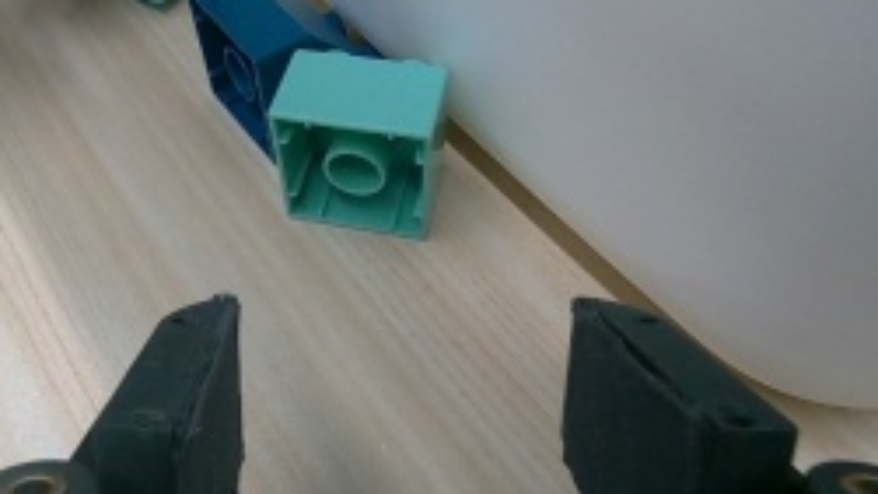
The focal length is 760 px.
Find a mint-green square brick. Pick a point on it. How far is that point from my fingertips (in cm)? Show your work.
Where the fingertips would meet: pixel (398, 348), depth ≈ 11.2 cm
Mint-green square brick: pixel (358, 103), depth ≈ 14.4 cm
Ahead = object depth - fingertip depth = 14.4 - 11.2 = 3.2 cm
Right of the fingertips ≈ -0.5 cm
Down from the fingertips ≈ -4.4 cm
Straight-line distance = sqrt(ahead^2 + right^2 + down^2) = sqrt(3.2^2 + (-0.5)^2 + (-4.4)^2) = 5.5 cm
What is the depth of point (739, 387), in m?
0.075
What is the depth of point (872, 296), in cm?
10.7
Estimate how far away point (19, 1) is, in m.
0.220
